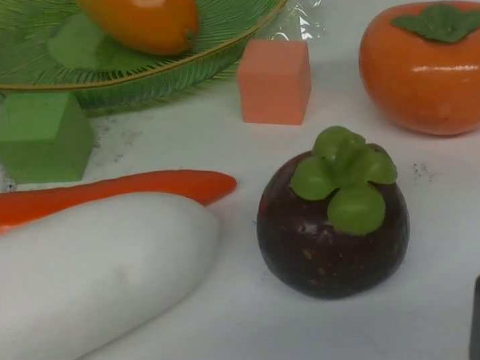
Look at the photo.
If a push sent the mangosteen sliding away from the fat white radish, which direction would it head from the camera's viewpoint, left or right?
Right.
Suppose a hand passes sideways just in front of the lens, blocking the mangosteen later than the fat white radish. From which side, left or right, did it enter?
Left.
